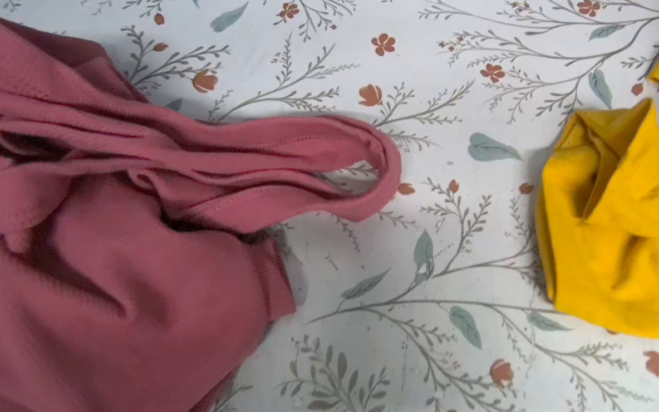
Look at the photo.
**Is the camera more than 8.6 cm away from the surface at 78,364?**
yes

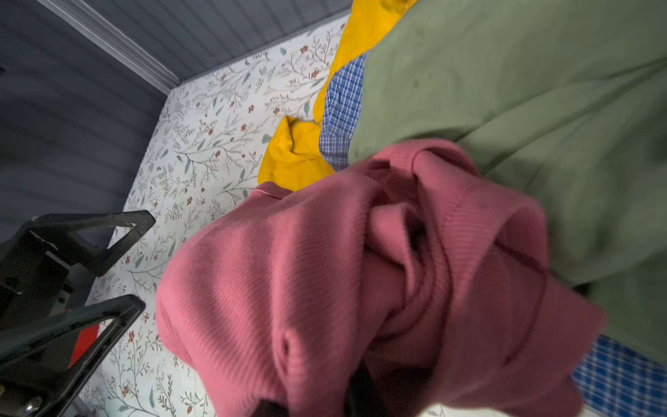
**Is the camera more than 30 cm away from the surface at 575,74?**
no

